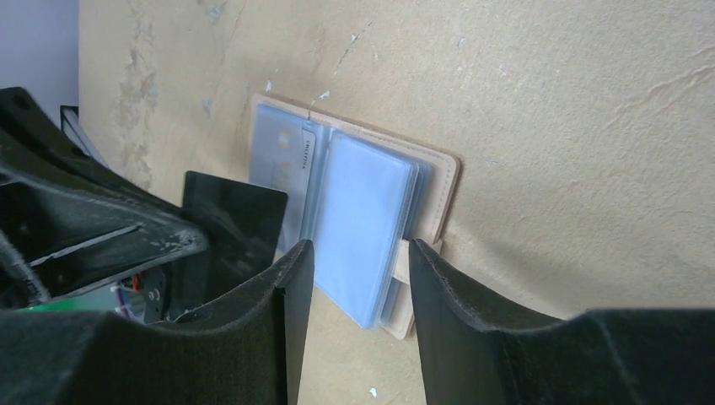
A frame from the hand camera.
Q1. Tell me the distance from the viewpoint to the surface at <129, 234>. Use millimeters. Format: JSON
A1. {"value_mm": 189}

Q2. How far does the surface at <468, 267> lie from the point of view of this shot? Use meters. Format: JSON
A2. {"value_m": 0.174}

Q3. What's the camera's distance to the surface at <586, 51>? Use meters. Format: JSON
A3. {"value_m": 0.132}

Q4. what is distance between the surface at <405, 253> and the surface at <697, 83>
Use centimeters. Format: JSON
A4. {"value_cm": 12.3}

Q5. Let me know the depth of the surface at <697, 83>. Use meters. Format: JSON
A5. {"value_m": 0.114}

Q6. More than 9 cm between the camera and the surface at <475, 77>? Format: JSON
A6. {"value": true}

